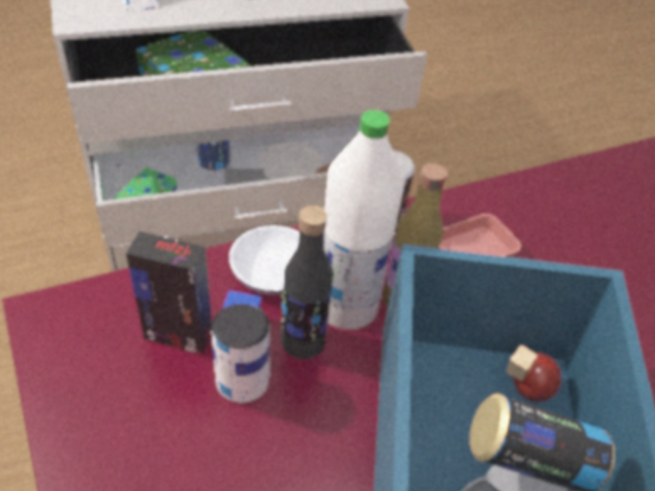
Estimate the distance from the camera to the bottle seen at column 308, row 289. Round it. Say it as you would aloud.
Eighty centimetres
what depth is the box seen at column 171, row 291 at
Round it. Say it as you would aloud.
Eighty-two centimetres
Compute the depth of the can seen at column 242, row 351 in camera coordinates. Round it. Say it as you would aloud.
Seventy-seven centimetres
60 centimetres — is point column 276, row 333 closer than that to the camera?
No
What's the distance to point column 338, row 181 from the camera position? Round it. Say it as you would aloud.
Seventy-nine centimetres
